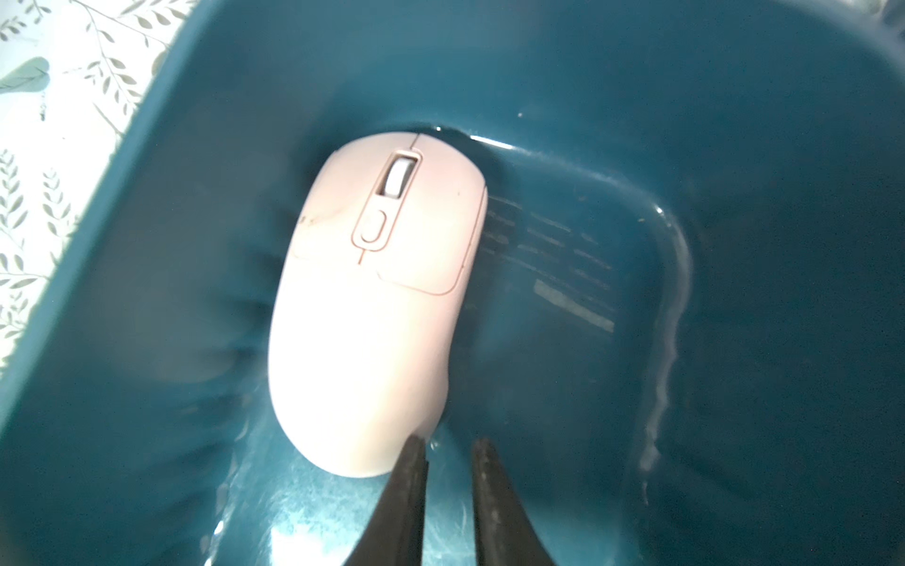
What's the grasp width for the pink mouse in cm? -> Approx. 5.4 cm.
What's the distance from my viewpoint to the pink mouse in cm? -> Approx. 9.1 cm.
